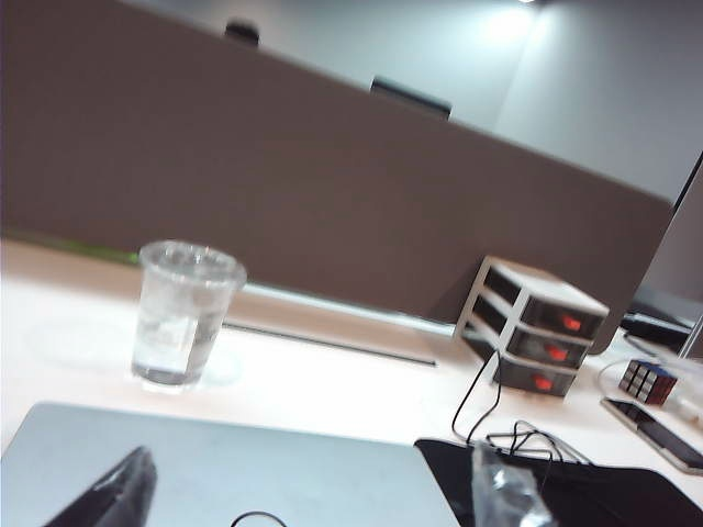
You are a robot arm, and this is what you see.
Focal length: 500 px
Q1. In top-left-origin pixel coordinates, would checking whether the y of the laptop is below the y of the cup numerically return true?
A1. No.

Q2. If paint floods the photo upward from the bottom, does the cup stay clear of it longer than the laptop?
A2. Yes.

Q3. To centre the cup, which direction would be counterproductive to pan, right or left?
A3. Right.

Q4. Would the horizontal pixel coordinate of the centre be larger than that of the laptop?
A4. Yes.

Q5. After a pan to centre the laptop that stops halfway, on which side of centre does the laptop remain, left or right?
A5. Left.

